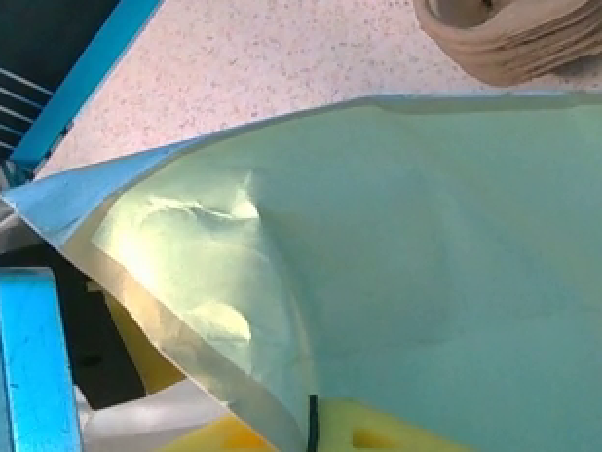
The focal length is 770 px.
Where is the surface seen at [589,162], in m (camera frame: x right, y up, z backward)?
(0.066, 0.015, -0.174)

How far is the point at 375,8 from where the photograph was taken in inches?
20.85

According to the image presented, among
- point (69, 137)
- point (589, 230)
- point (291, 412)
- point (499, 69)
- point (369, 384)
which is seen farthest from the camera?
point (69, 137)

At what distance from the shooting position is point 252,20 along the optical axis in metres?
0.60

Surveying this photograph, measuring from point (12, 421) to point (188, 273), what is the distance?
1.20 inches

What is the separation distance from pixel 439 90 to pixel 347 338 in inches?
15.25

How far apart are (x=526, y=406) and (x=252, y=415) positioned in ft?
0.19

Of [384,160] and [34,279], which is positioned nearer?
[34,279]

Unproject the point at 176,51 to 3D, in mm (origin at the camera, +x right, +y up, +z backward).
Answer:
(-109, 153, -657)

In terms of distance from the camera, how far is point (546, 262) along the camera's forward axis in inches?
5.79

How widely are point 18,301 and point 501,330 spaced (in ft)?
0.26

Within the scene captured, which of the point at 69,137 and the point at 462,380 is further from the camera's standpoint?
the point at 69,137

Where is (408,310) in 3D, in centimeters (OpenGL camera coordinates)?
(1.7, -1.3, -12.3)

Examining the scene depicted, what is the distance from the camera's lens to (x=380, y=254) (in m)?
0.12

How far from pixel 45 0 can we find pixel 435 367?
2.270 feet

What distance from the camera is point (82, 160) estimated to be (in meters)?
0.70

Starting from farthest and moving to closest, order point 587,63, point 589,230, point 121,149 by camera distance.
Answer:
point 121,149 → point 587,63 → point 589,230

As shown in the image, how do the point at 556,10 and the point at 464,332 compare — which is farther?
the point at 556,10

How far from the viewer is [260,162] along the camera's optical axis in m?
0.12

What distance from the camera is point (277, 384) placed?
89mm

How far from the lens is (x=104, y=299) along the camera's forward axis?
18.4 centimetres

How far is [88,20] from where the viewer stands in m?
0.75

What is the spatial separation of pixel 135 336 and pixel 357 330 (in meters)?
0.10
